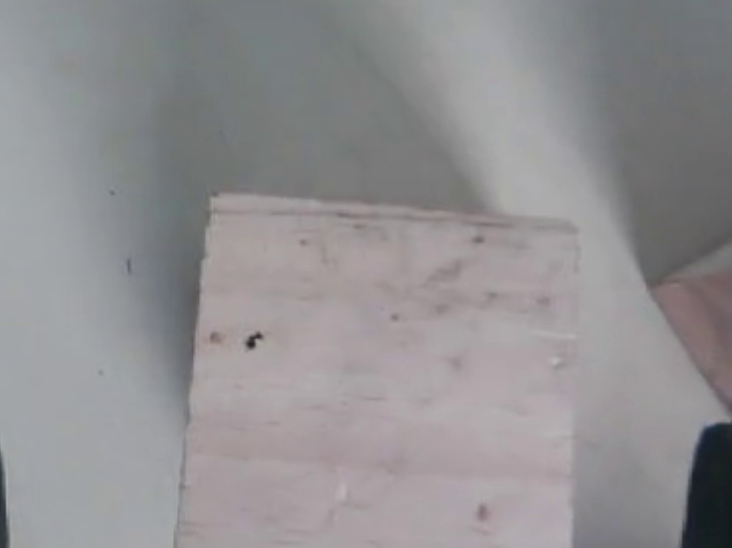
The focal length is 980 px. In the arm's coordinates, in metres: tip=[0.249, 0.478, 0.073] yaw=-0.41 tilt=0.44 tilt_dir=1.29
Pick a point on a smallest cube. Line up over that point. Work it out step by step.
Smallest cube: at (379, 447)
Going straight down, the gripper lands at: (349, 442)
Offset right in the image ~ 0.005 m
Offset up in the image ~ -0.001 m
Image right, in the arm's axes = (cos(yaw), sin(yaw)) = (cos(-0.41), sin(-0.41)) = (0.917, -0.399)
Image up, in the arm's axes = (-sin(yaw), cos(yaw)) = (0.399, 0.917)
Move = offset right * image right + offset up * image up = 0.005 * (0.917, -0.399) + (-0.001) * (0.399, 0.917) = (0.004, -0.003) m
New position = tip + move = (0.249, 0.478) + (0.004, -0.003) = (0.253, 0.475) m
Distance to move = sqrt(0.004**2 + (-0.003)**2) = 0.005 m
Lined up before the move (within 0.02 m)? 0.005 < 0.02, so yes
